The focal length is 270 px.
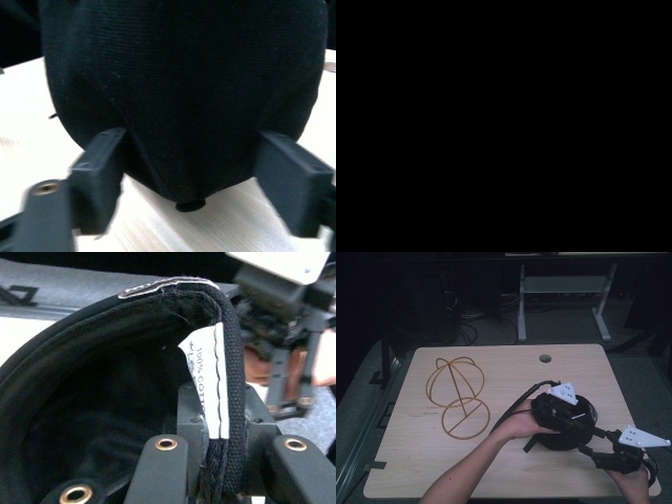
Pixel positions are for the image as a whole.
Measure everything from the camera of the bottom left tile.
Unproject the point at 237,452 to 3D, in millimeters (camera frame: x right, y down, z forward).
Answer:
(22, 24, 82)

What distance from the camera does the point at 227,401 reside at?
0.086 metres

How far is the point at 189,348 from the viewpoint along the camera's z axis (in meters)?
0.094

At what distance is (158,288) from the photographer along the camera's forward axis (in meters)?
0.097

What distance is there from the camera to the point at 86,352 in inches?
4.67

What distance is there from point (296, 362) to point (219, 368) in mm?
117

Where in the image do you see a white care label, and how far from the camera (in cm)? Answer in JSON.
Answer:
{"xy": [209, 382], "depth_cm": 9.0}

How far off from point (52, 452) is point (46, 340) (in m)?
0.081

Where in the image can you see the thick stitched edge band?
(232,391)

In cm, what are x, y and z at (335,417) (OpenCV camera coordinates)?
(65.8, 15.6, 98.1)

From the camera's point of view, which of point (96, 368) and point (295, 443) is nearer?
point (295, 443)

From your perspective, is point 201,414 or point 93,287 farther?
point 93,287

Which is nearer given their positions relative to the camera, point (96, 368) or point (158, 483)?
point (158, 483)

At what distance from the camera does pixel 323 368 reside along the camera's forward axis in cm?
24.1

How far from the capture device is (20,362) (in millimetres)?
105

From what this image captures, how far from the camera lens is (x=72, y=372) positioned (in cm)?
13.6

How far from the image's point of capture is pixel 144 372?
0.510 ft

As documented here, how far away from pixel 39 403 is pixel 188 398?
2.97 inches

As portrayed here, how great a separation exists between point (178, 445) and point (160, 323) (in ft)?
0.181
